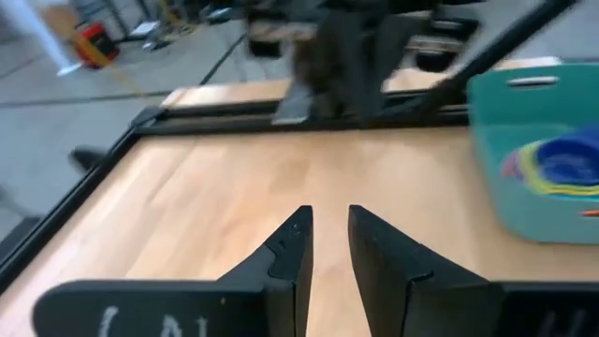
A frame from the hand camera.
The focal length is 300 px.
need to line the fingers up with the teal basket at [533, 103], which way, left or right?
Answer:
Going by the photo, right.
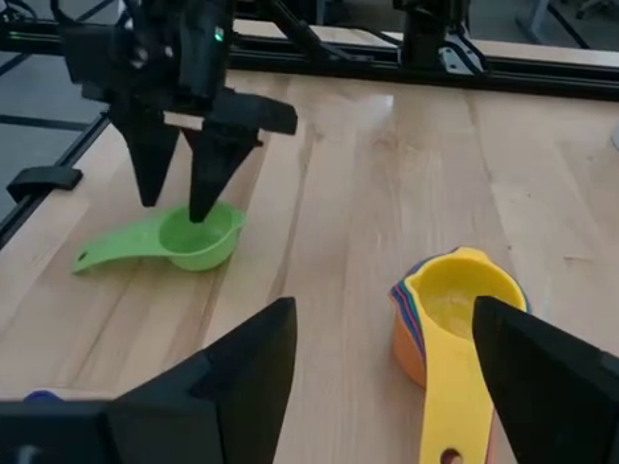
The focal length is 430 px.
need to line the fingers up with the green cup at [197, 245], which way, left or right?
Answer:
Going by the photo, left.
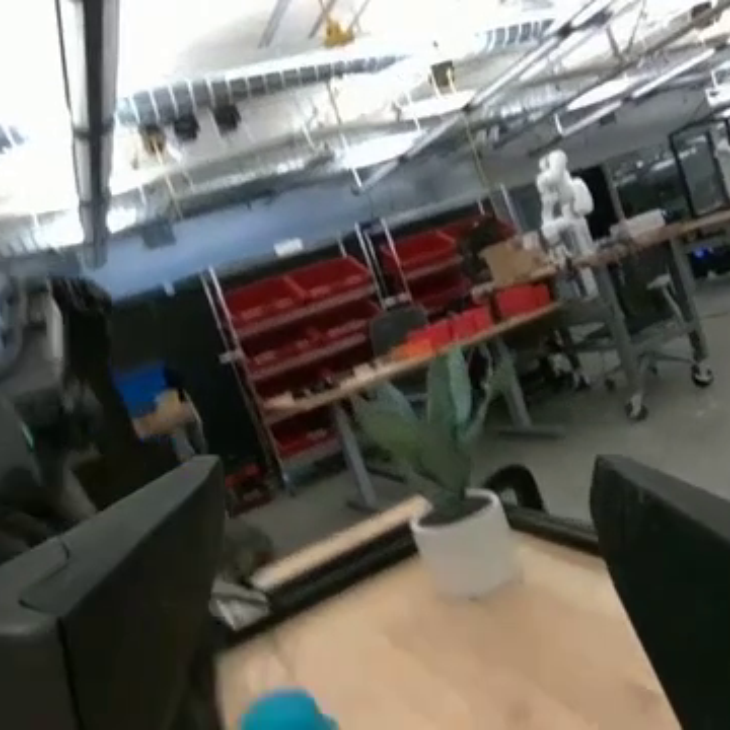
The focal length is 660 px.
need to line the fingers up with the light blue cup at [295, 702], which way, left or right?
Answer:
Going by the photo, left.
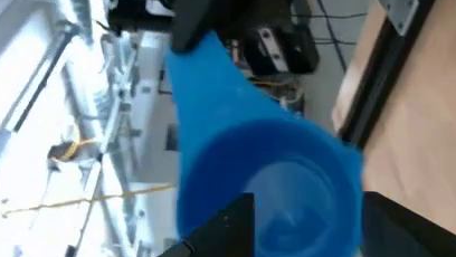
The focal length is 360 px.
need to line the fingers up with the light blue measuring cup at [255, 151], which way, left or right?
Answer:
Going by the photo, left.
